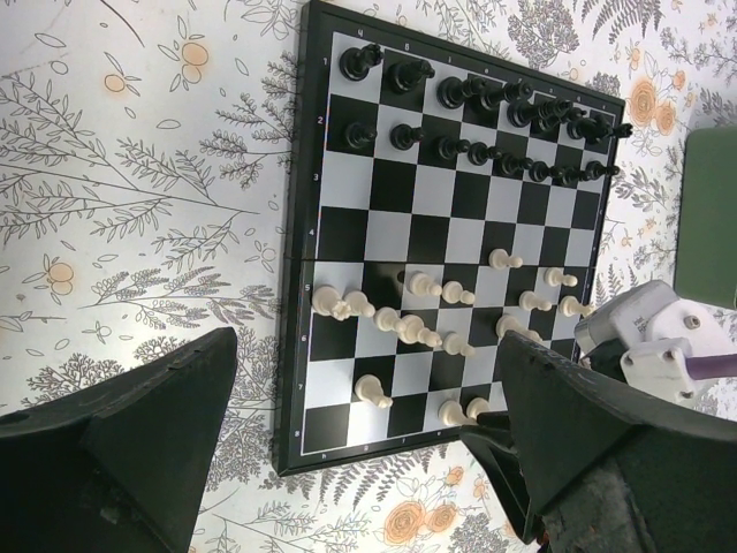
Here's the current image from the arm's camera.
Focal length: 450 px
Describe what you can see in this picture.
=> A chessboard with black and white pieces sits on a floral-patterned cloth, with dark gripper fingers at the bottom, a white and black device at the right, and part of a green object at the right edge.
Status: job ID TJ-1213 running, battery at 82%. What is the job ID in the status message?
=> TJ-1213
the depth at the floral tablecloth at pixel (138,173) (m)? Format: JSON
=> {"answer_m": 0.231}
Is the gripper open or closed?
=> The gripper is open, with its two fingers spread wide apart.
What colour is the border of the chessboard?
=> Black
